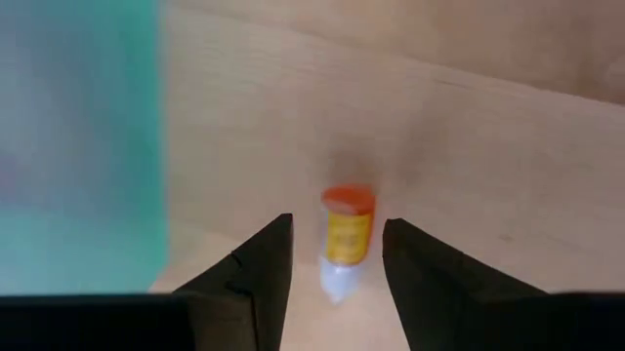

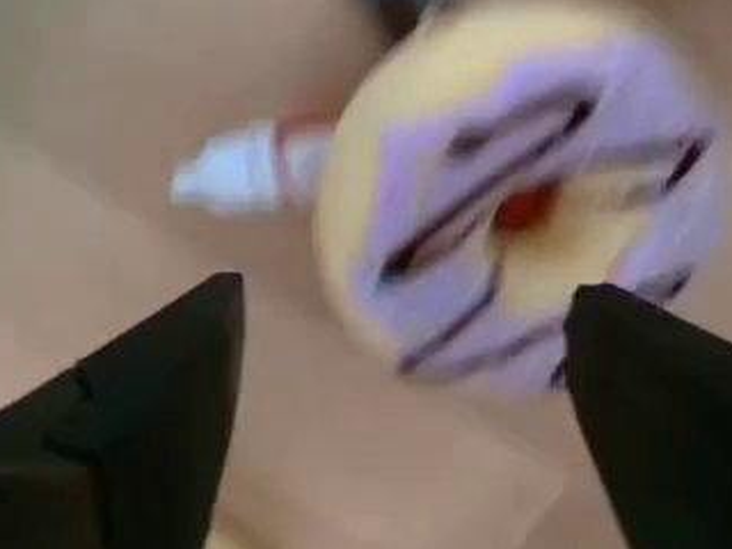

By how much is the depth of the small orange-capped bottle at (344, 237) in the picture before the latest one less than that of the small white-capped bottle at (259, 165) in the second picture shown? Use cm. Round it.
6 cm.
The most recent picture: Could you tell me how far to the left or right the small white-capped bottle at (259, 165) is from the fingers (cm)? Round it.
Left by 3 cm.
